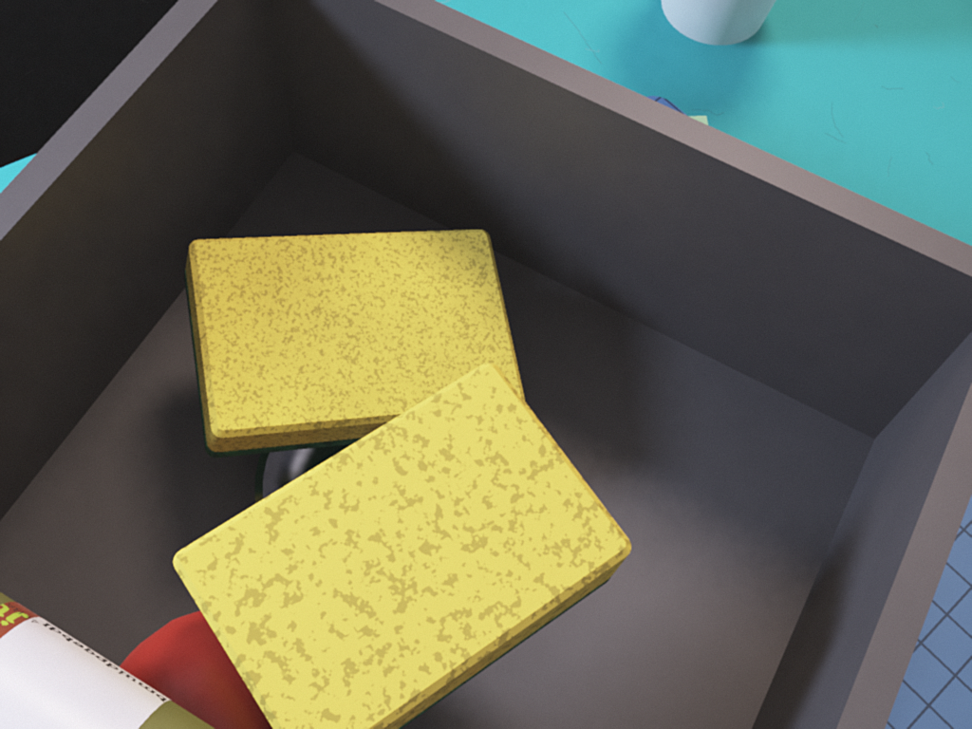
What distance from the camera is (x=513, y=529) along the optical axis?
32.4 cm

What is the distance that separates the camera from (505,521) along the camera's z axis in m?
0.33

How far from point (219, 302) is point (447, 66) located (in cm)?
11.6

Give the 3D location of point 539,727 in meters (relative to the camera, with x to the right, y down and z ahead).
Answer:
(0.019, 0.129, 0.411)

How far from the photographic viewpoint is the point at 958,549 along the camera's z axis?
453mm

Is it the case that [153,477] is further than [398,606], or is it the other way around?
[153,477]

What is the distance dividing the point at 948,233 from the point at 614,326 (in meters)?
0.16

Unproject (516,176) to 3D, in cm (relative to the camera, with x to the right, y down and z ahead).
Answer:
(1.2, -7.3, 44.7)

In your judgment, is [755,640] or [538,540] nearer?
[538,540]

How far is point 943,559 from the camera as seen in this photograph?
0.32m

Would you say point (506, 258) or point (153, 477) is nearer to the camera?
point (153, 477)

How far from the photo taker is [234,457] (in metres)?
0.45

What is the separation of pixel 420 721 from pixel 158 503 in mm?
129

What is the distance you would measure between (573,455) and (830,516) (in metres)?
0.10

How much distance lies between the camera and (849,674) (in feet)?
1.04

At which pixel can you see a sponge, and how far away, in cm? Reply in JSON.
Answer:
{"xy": [336, 332], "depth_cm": 41.2}

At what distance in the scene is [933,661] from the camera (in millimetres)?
433

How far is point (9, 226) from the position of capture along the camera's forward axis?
0.35 metres
